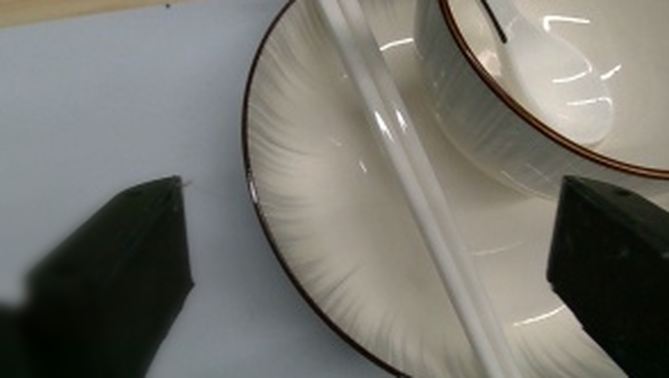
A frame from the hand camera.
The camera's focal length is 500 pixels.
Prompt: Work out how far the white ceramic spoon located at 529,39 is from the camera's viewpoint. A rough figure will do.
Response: 0.18m

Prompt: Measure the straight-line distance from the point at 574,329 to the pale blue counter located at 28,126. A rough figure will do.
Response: 0.21m

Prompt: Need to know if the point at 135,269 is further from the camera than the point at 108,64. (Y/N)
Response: N

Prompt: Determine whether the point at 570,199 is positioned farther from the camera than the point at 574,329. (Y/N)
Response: N

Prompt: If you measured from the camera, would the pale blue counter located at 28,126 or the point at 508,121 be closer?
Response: the point at 508,121

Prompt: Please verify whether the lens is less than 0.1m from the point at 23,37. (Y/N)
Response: N

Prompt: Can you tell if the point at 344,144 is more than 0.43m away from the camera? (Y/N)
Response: N

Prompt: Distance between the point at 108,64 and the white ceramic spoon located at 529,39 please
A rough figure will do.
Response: 0.16m

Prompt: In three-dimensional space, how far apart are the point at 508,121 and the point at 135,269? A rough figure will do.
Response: 0.10m

